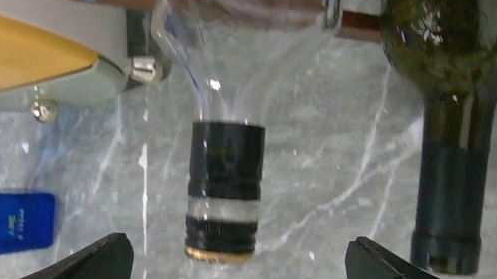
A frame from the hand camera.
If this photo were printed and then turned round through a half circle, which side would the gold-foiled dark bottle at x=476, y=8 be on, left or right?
Left.
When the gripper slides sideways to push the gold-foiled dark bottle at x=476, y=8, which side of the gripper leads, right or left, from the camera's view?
Right.
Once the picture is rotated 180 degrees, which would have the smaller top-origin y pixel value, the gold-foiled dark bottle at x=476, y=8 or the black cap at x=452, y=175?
The black cap.
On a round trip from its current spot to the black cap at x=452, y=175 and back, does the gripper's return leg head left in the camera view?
Yes.
